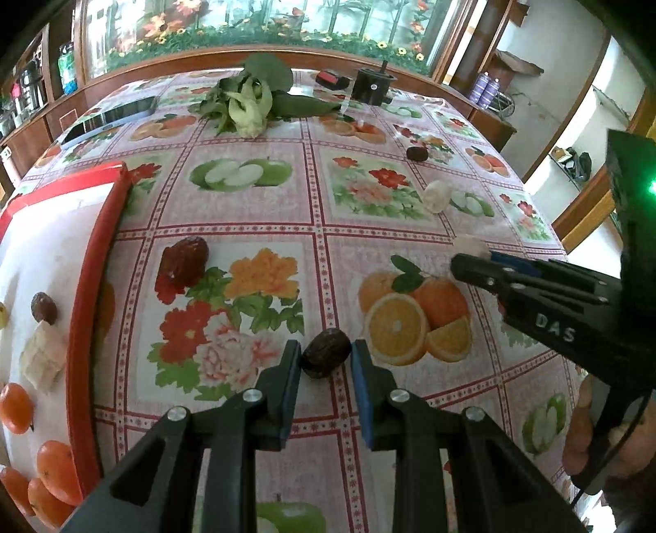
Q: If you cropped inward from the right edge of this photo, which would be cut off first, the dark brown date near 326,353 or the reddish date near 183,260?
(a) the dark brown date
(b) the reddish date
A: a
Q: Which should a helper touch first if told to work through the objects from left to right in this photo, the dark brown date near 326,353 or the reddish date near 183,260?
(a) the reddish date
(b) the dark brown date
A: a
